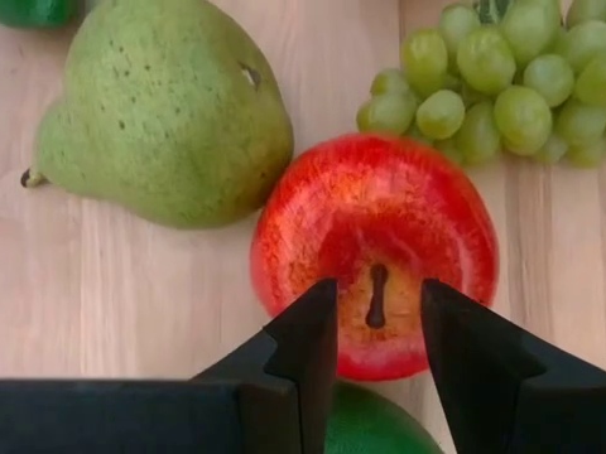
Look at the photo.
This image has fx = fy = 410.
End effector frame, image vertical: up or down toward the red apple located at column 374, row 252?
up

